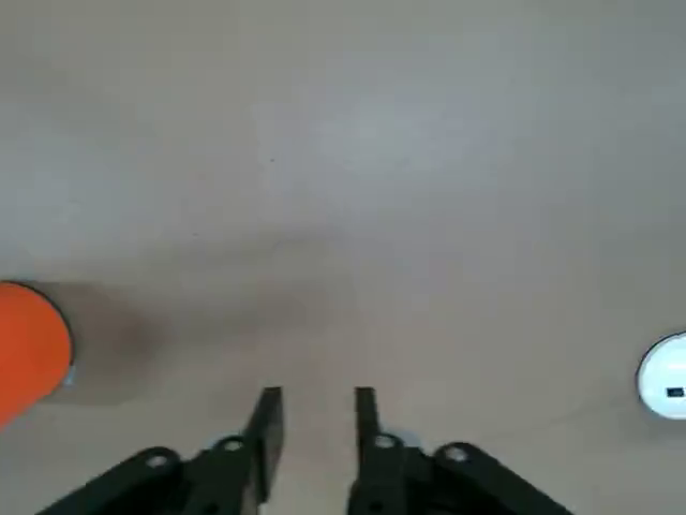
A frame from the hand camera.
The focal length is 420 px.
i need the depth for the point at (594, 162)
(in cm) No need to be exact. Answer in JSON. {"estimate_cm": 58}
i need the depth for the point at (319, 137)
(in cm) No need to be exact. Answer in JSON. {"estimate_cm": 57}
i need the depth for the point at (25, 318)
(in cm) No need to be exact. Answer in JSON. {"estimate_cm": 54}
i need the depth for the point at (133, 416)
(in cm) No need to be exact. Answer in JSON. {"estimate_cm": 63}
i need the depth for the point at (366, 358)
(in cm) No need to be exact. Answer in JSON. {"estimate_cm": 62}
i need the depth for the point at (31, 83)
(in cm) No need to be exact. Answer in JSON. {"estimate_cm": 54}
